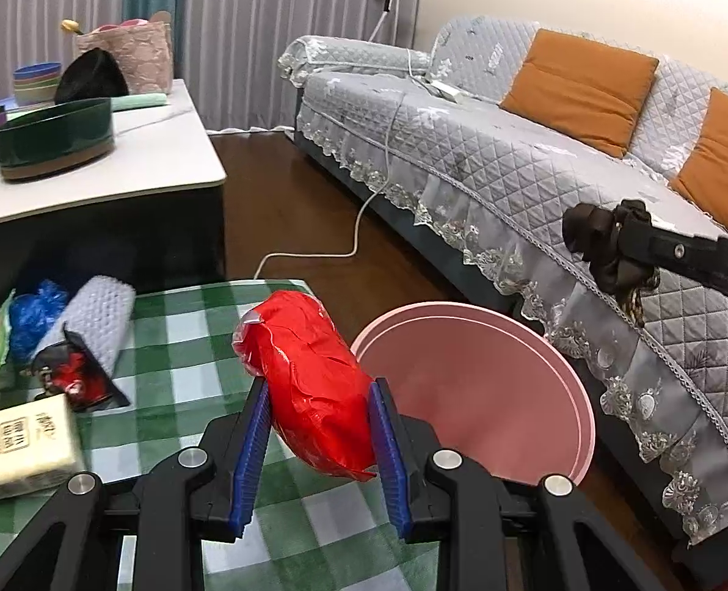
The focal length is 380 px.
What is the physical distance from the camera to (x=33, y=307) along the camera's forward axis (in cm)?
20.9

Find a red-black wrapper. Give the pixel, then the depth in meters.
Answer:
(77, 378), 0.180 meters

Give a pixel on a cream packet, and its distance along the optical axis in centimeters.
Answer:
(25, 444), 13.3 centimeters

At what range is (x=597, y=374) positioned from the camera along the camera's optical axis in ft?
1.765

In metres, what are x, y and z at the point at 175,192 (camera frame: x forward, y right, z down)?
(0.256, -0.143, -0.081)

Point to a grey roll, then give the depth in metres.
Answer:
(101, 318), 0.220 metres

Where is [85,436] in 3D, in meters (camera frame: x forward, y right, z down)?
(0.175, -0.171, 0.090)

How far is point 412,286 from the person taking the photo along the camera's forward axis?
3.033ft

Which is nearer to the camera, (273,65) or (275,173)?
(275,173)

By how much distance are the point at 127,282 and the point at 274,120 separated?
206.4cm

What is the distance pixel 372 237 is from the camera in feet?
3.587

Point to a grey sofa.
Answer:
(535,152)

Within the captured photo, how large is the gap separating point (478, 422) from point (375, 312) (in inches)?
15.87

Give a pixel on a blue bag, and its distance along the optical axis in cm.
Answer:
[38, 311], 20.9 cm

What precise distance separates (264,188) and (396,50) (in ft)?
3.261

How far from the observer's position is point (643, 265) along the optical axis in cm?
14.8

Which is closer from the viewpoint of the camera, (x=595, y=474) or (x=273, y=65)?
(x=595, y=474)

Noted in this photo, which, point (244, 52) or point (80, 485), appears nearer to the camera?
point (80, 485)

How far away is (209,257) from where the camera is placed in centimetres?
30.5

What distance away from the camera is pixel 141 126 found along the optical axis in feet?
1.358

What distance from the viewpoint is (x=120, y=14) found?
3.949 ft

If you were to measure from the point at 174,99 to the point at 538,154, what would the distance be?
709 millimetres

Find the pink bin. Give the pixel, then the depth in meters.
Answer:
[554, 366], 0.369 meters
